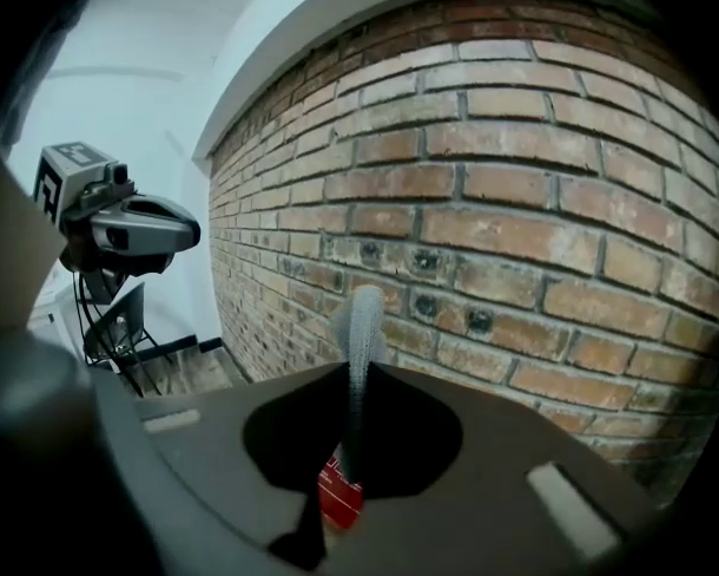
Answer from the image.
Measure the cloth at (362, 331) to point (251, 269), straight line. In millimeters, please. Just about 638 millimetres.
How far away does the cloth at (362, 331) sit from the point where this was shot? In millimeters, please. Its depth is about 102 millimetres.
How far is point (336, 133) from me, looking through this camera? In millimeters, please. The camera is 276 millimetres from point (336, 133).
